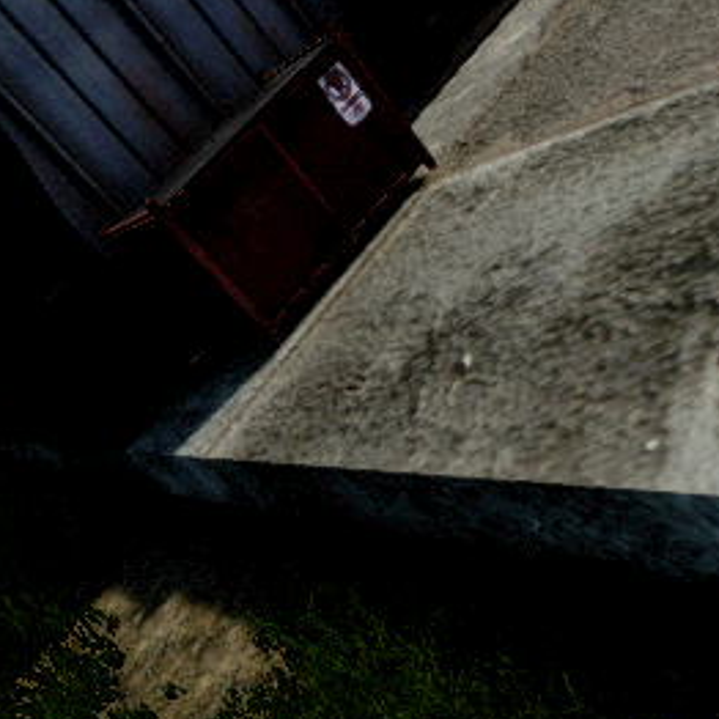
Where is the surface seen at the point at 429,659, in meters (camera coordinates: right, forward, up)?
(0.30, 3.54, -1.25)

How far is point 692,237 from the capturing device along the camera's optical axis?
3518mm

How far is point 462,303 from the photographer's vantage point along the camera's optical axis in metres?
4.54

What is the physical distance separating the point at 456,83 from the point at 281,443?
190 inches

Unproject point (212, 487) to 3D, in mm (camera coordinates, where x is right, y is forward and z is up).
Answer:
(-961, 5863, -872)

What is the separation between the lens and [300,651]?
13.8 ft

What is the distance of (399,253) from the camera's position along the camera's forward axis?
580 cm

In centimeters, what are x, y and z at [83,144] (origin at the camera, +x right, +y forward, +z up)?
(-209, 702, 162)

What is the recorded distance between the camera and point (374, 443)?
13.2ft

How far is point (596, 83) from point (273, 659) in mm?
4045

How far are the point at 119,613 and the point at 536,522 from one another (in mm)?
4038

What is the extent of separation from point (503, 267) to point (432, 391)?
2.92ft

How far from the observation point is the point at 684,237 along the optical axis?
11.7 feet

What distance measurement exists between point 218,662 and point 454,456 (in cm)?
225

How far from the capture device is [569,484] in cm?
287

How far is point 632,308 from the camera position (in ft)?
11.2

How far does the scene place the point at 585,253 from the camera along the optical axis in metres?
4.04
